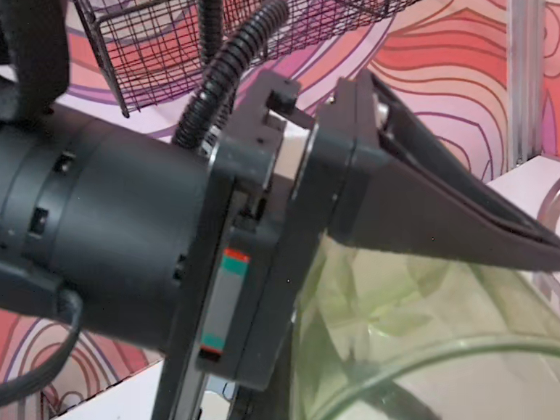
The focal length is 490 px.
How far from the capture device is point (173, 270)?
0.124m

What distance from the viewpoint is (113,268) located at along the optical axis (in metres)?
0.124

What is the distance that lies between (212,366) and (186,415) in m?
0.028

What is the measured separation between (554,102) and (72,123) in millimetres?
717

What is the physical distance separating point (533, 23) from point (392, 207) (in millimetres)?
681

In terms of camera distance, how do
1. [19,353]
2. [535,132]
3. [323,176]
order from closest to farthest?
[323,176], [19,353], [535,132]

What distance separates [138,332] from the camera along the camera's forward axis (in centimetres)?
13.0

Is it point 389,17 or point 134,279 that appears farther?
point 389,17

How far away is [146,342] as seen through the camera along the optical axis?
0.131m

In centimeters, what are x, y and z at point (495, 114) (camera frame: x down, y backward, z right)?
(-13.3, -70.8, 32.4)

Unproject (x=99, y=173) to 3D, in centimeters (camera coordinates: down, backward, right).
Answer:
(-0.8, -12.8, -4.5)

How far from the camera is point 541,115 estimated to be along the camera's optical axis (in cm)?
70.3

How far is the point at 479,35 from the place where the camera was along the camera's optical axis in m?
0.650

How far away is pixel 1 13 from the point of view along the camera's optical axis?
0.359 ft

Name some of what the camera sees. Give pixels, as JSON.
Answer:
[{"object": "translucent green cup", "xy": [452, 404]}]

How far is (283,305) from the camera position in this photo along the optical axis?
0.111 metres

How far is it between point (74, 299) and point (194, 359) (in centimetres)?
3.2
